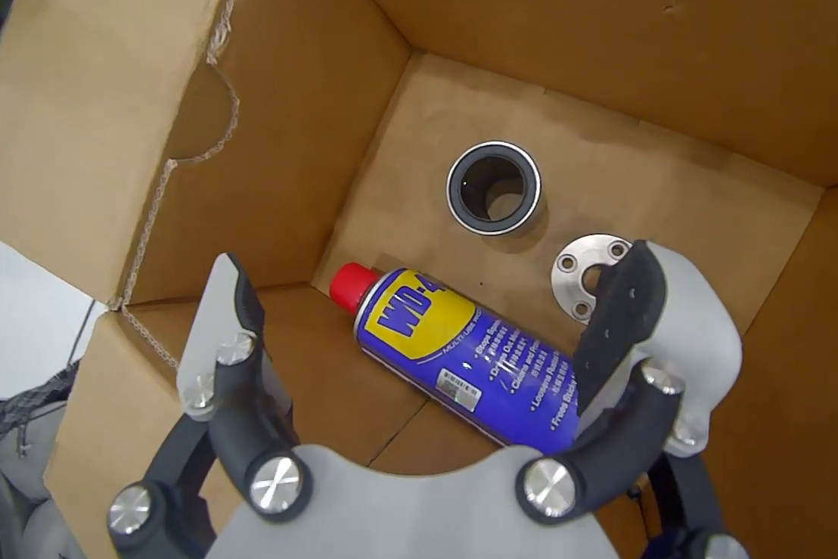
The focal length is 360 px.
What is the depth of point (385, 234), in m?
0.300
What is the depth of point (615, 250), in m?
0.218
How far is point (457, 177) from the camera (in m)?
0.225
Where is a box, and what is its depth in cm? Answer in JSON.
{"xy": [564, 1], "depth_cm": 15.0}
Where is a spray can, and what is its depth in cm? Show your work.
Position in the image: (472, 364)
Endpoints: (430, 395), (486, 309)
Apparent span = sqrt((486 - 430)^2 + (395 - 309)^2) = 103 px
Real span: about 6.1 cm
Distance from the camera = focal length * real span / apparent span = 360 * 6.1 / 103 = 21.3 cm
